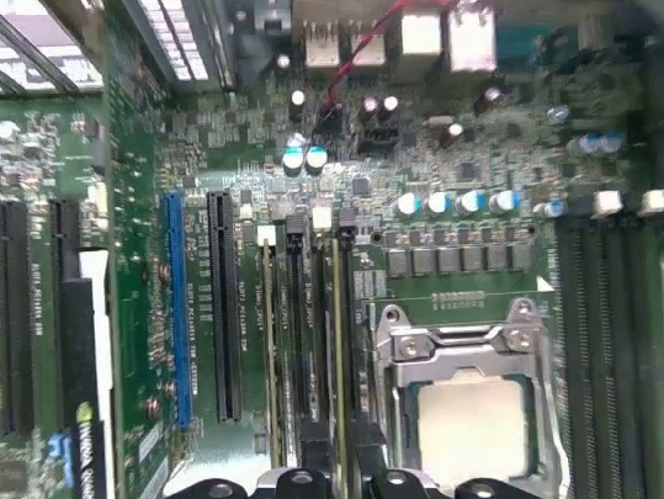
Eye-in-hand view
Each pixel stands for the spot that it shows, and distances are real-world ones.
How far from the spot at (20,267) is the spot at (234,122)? About 10.3 centimetres.
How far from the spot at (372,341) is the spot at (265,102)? About 10.8 centimetres.
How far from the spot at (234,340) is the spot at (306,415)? About 4.2 centimetres.
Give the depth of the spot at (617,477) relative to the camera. About 20.7 centimetres.
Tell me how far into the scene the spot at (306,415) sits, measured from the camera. About 19.5 centimetres.
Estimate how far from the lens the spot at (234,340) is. About 19.4 centimetres.
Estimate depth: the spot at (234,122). About 20.1 centimetres.
